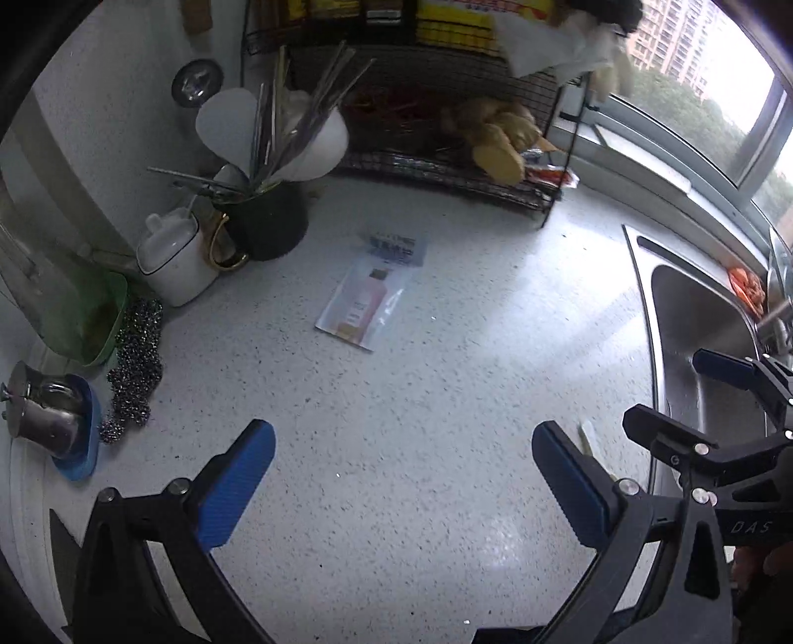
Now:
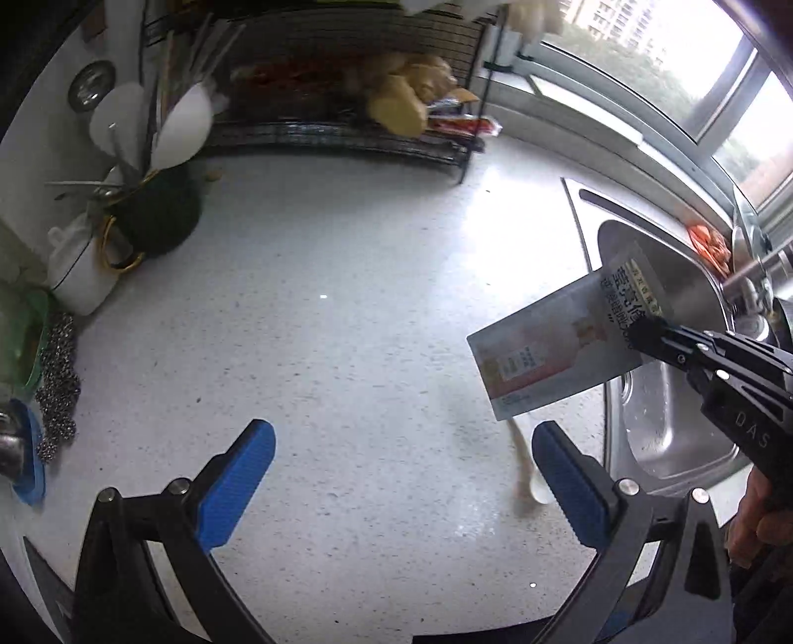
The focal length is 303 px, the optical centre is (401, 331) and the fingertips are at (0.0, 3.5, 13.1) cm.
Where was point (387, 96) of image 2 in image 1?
[488, 144]
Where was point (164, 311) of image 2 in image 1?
[257, 312]
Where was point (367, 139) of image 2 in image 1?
[465, 180]
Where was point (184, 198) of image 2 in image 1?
[292, 210]
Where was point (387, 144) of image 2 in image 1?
[483, 187]
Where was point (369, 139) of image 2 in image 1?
[468, 180]
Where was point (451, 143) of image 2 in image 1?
[535, 190]
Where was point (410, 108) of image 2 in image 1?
[510, 158]
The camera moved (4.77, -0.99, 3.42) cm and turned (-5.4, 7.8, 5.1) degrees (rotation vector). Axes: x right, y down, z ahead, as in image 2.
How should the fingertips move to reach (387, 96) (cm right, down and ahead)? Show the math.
In image 1: (488, 144)
Lens distortion: too large to triangulate
Estimated depth ≈ 20.1 cm
Right of the camera ≈ -1.2 cm
Down from the camera ≈ -20.1 cm
From the fingertips = (right, down, depth) − fingertips = (-1.2, -20.1, 20.1) − (0.0, 3.5, 13.1) = (-1.2, -23.6, 7.0) cm
Between the fingers? no
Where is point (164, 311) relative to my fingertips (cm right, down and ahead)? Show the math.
In image 1: (257, 312)
Lens distortion: too large to triangulate
Estimated depth ≈ 20.4 cm
Right of the camera ≈ -20.6 cm
Down from the camera ≈ -1.8 cm
From the fingertips = (right, down, depth) − fingertips = (-20.6, -1.8, 20.4) − (0.0, 3.5, 13.1) = (-20.6, -5.3, 7.3) cm
Between the fingers? no
